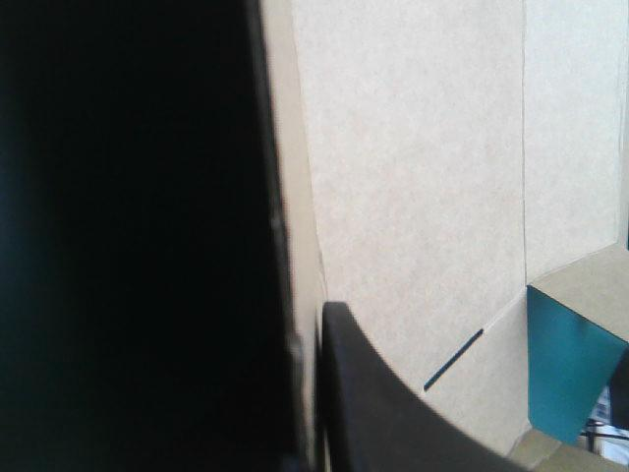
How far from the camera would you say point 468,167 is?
0.832 ft

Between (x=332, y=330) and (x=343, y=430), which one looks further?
(x=332, y=330)

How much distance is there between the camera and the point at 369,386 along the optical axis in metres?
0.080

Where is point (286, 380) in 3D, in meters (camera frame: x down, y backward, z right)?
(0.028, -0.082, -0.004)

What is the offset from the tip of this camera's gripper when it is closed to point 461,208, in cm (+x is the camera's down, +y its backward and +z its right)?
(-3.3, -13.4, 7.7)

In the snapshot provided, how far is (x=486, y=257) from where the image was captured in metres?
0.280

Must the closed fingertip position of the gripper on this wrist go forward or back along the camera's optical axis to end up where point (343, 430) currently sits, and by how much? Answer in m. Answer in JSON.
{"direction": "back", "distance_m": 0.052}

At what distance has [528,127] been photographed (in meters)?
0.297

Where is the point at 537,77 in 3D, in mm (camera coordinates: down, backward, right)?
(-81, -296, 137)

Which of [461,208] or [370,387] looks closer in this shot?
[370,387]

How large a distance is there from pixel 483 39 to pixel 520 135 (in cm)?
7.1

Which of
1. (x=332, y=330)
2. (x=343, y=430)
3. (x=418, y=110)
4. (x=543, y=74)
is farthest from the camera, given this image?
(x=543, y=74)

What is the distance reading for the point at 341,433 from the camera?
6.9 centimetres

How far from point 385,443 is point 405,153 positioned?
0.533ft

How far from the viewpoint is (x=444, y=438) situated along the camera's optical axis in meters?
0.065

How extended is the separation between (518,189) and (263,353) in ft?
0.823

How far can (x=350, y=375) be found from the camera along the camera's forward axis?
0.083 meters

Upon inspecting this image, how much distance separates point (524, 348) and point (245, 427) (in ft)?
1.034

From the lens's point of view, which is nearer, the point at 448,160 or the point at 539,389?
the point at 448,160

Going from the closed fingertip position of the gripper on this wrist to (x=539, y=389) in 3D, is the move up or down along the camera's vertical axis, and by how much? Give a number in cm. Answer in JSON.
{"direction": "down", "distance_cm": 9.5}

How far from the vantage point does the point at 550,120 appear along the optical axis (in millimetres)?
318

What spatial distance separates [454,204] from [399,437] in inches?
7.71

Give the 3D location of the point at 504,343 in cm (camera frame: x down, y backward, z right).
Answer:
(8.4, -31.1, 12.3)

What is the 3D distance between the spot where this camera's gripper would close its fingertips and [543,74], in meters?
0.259

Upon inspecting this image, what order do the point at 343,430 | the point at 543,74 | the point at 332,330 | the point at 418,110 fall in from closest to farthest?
the point at 343,430, the point at 332,330, the point at 418,110, the point at 543,74

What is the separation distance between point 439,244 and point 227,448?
196 millimetres

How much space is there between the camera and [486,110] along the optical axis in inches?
10.21
